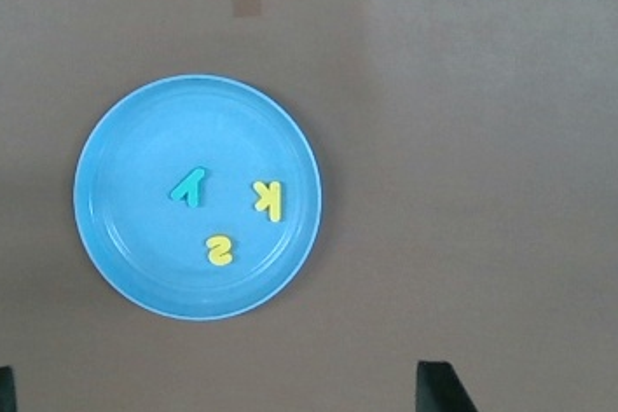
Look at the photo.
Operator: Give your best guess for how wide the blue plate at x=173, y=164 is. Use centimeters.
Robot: 19.8 centimeters
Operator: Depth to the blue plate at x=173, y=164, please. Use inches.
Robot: 22.0 inches
